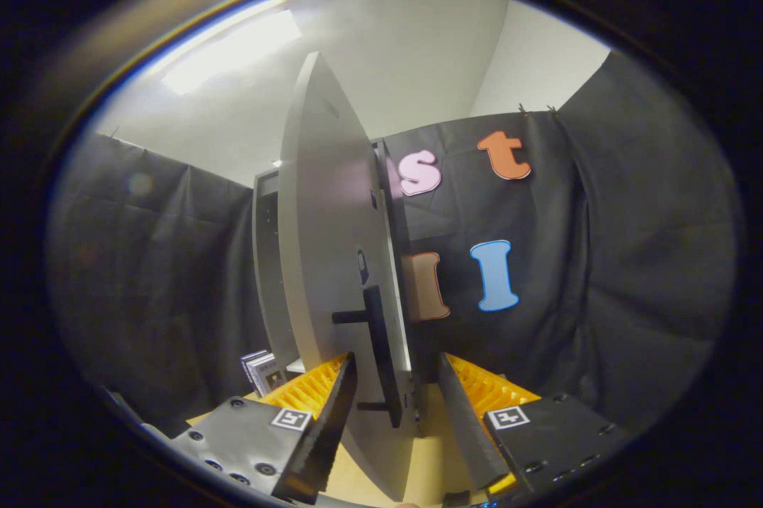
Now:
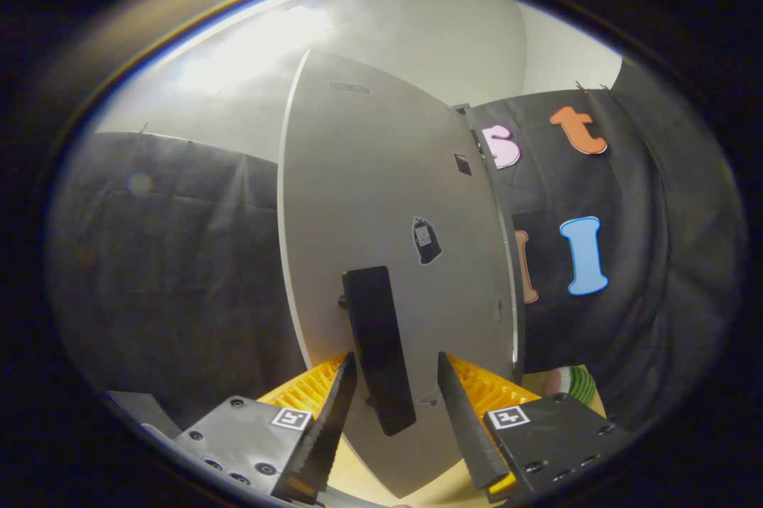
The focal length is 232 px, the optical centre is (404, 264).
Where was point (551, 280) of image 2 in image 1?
[461, 298]
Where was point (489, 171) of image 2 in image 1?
[384, 205]
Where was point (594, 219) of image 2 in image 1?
[505, 242]
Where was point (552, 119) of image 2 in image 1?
[479, 144]
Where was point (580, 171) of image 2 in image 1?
[497, 196]
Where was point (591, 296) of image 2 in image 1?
[501, 313]
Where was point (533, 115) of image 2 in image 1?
[462, 140]
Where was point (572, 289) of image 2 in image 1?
[482, 305]
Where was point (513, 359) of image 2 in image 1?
[409, 371]
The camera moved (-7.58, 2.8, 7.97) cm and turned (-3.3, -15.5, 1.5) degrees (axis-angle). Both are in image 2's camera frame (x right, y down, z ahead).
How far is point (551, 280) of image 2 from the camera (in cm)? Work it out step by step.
Same point in image 1: (461, 298)
Lens distortion: too large to triangulate
Depth ≈ 69.9 cm
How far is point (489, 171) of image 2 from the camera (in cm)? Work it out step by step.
Same point in image 1: (384, 205)
Lens distortion: too large to triangulate
Depth ≈ 37.6 cm
